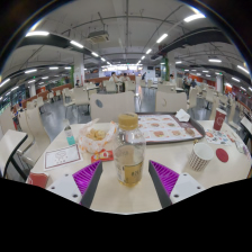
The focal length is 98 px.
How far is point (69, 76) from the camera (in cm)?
557.8
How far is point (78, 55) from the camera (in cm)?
470.5
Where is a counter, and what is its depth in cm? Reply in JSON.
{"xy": [180, 152], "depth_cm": 30.8}
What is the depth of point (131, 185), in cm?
19.2
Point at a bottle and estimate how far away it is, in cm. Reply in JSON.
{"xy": [130, 158], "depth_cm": 15.2}
